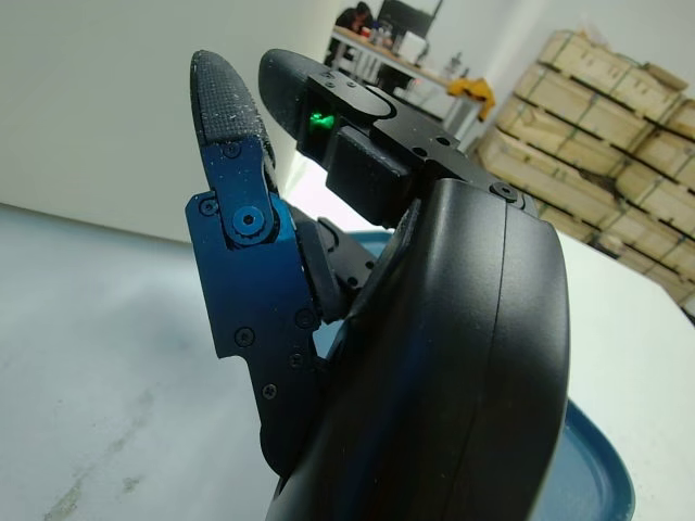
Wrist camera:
Operator: What's the straight distance from pixel <614, 485> over to pixel <675, 170>?
A. 3.45 meters
B. 2.31 meters
Robot: A.
Operator: If you measured from the camera, how much farther would pixel <614, 485> be than pixel <417, 464>?
A. 0.14 meters
B. 0.09 meters
Robot: A.
Operator: Is pixel <597, 413> out past 0.41 meters from the camera?
A. Yes
B. No
Robot: B.
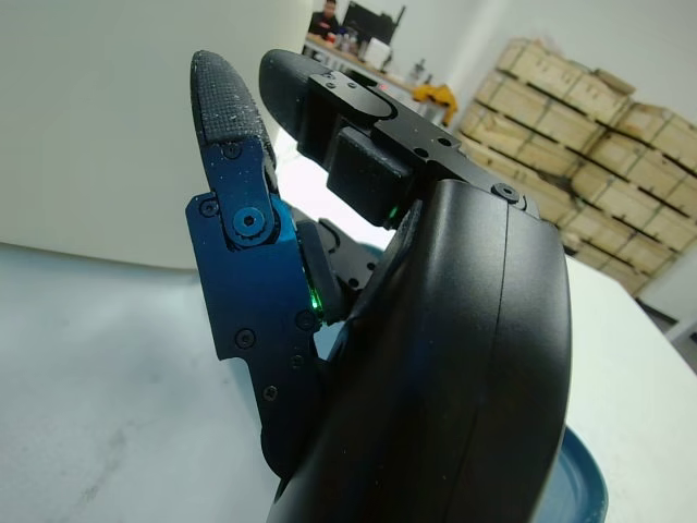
Operator: What's the straight distance from pixel <427, 153> over to pixel <652, 150>?
A. 0.43 meters
B. 0.88 meters
C. 3.67 meters
D. 1.80 meters
Robot: C.
Operator: If you measured from the camera, how much farther would pixel <468, 60> be than pixel <427, 153>?
A. 1.93 meters
B. 2.98 meters
Robot: B.
Operator: Is pixel <549, 50> out past 3.7 meters from the camera?
A. Yes
B. No
Robot: B.
